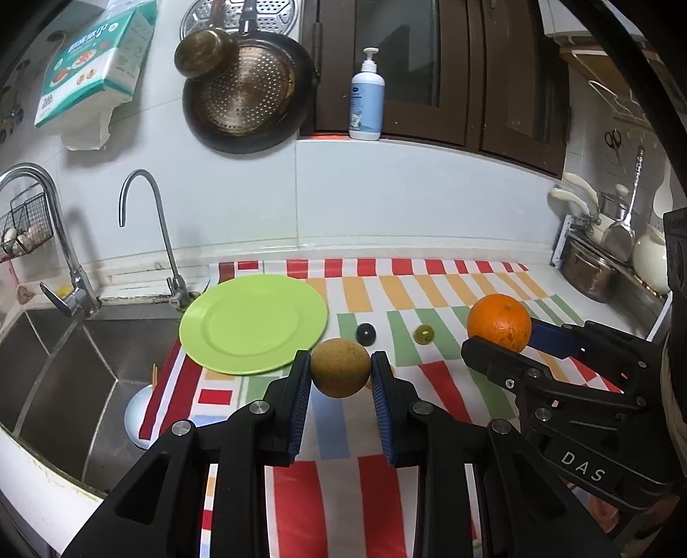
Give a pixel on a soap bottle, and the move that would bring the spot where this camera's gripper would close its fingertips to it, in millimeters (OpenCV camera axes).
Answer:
(367, 103), offset (47, -360, 241)

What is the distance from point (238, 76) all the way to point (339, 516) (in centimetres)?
54.8

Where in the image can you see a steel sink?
[47, 369]

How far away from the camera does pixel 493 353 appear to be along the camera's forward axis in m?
0.116

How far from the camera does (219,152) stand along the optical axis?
377mm

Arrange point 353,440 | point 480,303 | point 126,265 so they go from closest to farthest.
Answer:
1. point 480,303
2. point 353,440
3. point 126,265

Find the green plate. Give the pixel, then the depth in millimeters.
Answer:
(253, 323), 368 millimeters

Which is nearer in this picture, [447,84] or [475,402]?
[475,402]

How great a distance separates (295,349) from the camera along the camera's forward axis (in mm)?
316

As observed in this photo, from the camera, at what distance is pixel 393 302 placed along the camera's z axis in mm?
431

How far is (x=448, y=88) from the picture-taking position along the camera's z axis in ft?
1.331

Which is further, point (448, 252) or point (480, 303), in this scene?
point (448, 252)

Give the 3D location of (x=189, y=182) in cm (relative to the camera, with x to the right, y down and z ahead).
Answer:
(-27.6, -19.9, 39.4)

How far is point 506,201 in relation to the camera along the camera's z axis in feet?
1.645

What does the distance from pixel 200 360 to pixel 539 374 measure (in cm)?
32.8

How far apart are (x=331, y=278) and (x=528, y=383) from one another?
0.417 metres

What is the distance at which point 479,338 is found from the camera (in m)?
0.127

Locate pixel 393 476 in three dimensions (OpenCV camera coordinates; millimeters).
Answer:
(49, 171, 197)

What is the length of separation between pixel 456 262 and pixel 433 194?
159 mm

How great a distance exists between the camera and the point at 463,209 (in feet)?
1.651

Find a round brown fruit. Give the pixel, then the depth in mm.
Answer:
(340, 367), 108 mm
